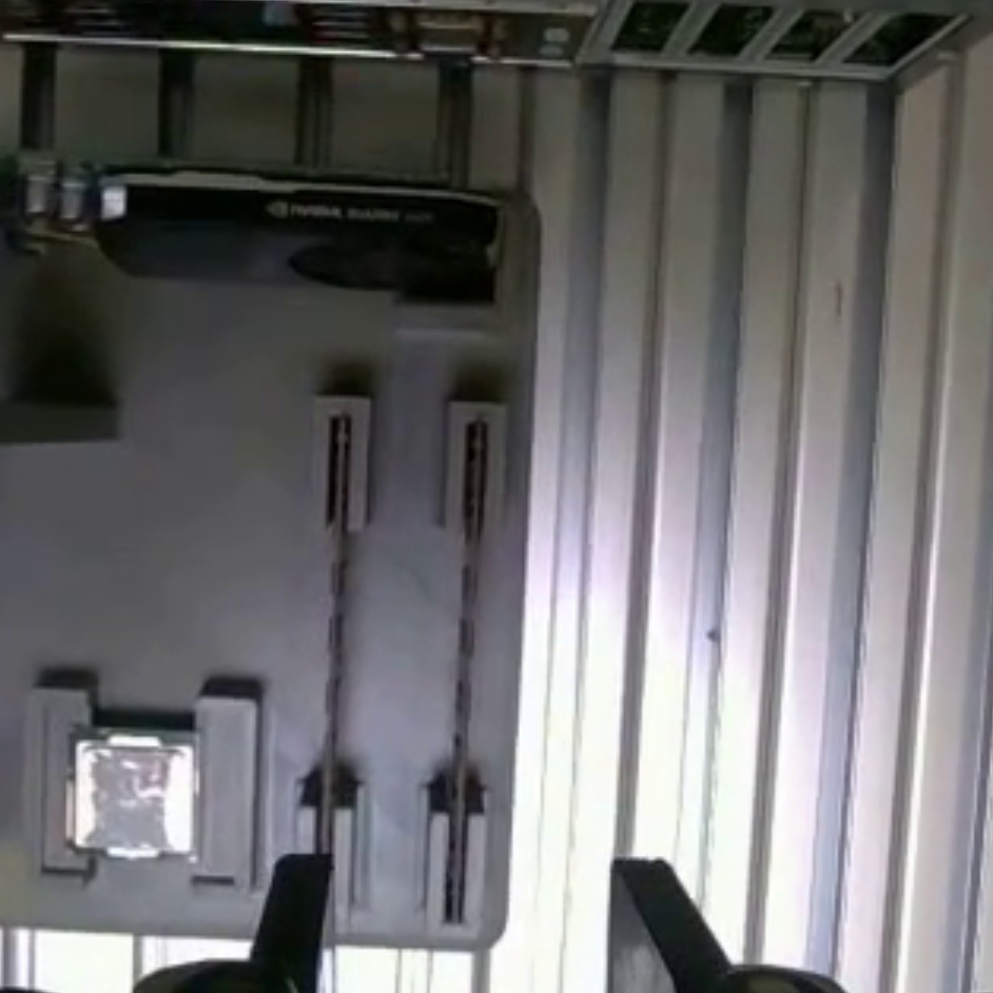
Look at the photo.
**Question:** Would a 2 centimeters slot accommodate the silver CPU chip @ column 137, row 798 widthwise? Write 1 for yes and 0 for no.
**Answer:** 0

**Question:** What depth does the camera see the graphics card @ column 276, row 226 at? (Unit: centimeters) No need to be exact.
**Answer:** It's about 27 centimeters away.

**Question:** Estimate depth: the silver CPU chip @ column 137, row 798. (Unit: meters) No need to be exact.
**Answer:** Estimated at 0.35 meters.

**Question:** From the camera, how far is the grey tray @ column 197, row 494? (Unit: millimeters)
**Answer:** Roughly 350 millimeters from the viewpoint.

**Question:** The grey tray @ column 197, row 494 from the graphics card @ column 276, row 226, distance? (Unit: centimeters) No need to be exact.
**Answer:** Roughly 10 centimeters in a straight line.

